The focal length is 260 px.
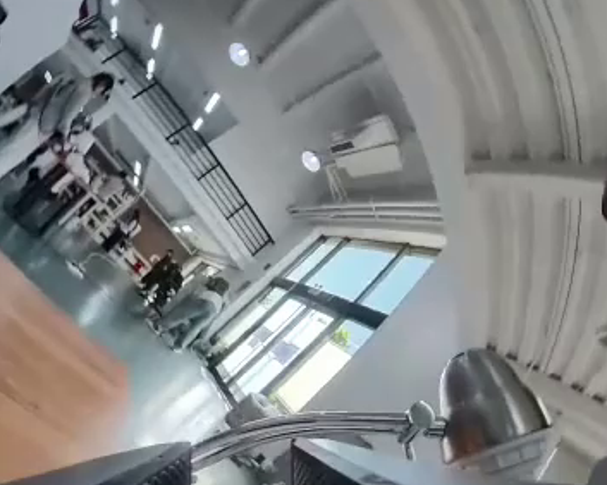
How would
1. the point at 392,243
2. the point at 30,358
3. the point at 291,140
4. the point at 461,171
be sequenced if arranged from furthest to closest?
the point at 291,140, the point at 392,243, the point at 461,171, the point at 30,358

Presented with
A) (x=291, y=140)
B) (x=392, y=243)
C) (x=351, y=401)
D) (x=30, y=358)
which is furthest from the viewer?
(x=291, y=140)

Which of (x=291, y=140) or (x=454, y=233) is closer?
(x=454, y=233)

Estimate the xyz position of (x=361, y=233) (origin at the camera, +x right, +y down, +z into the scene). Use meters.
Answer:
(1.307, -0.230, 6.058)

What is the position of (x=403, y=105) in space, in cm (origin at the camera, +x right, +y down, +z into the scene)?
(194.5, -265.9, 503.5)

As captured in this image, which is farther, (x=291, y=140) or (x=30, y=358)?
(x=291, y=140)

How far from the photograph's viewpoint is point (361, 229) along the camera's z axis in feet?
19.64

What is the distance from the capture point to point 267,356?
171.29 inches

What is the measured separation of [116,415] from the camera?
1.387 ft

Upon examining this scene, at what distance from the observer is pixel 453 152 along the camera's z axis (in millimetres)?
1542

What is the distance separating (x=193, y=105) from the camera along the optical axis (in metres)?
7.08

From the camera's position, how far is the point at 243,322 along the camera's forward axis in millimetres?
5557

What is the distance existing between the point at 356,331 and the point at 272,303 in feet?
7.39

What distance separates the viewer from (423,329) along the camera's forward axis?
10.394 ft

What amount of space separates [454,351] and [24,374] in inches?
137.29

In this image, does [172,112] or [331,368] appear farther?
[172,112]

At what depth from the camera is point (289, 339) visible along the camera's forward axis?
4501mm

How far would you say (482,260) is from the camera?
1943mm

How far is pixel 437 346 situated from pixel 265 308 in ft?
12.22

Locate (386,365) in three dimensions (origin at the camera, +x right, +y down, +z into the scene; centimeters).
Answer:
(105.8, 142.5, 293.0)

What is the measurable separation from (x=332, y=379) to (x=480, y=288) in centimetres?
202.2

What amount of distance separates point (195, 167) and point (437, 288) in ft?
18.80

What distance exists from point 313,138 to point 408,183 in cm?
280.9
